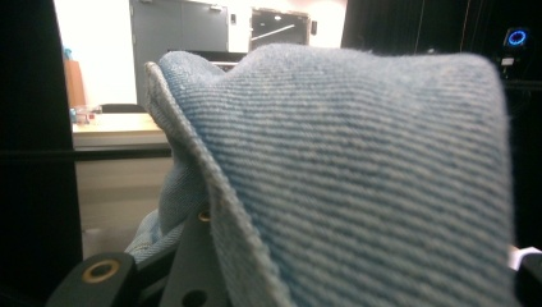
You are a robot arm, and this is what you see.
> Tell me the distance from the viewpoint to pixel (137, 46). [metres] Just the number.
3.65
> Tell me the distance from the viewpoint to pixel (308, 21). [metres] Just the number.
4.59
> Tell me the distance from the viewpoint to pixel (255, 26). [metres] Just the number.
4.24
